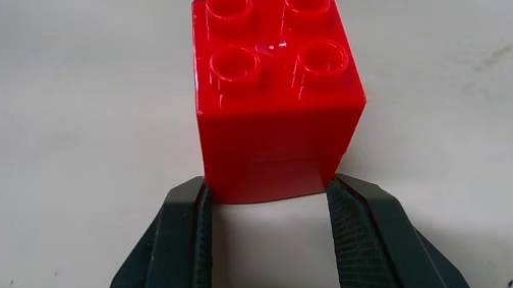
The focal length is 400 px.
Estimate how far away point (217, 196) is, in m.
0.09
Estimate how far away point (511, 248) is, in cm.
9.5
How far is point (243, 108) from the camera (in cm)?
7.2
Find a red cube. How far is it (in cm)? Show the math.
Pixel: (281, 98)
Edges: (195, 98), (363, 88)
Span in the image = sqrt((363 - 195)^2 + (98 - 88)^2) = 168 px
Real span ≈ 3.1 cm
Depth = focal length * real span / span in the image = 400 * 3.1 / 168 = 7.4 cm
